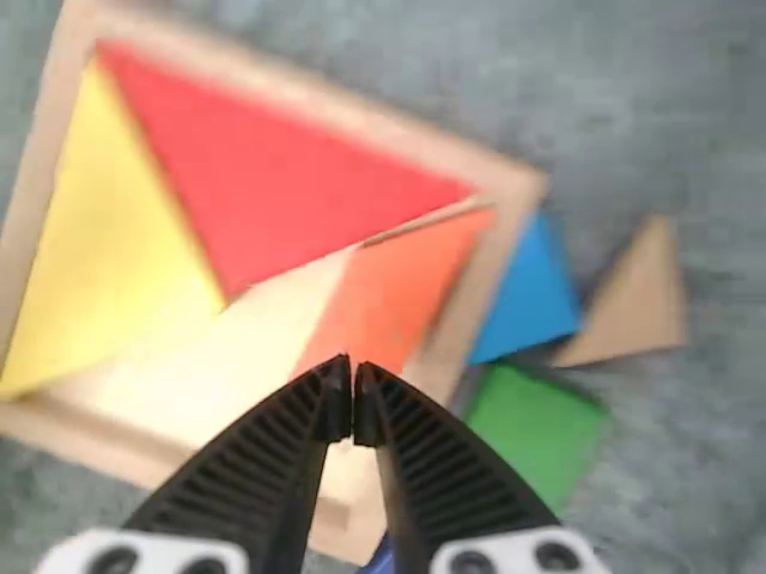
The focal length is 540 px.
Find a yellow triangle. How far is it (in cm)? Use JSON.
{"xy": [121, 278], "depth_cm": 14.1}
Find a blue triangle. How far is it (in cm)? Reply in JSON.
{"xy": [535, 311], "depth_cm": 14.1}
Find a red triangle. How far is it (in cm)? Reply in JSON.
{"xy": [278, 191], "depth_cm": 13.6}
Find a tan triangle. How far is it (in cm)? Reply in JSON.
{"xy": [637, 310], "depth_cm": 14.1}
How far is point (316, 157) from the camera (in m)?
0.134
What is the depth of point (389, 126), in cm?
13.2
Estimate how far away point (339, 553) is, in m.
0.154
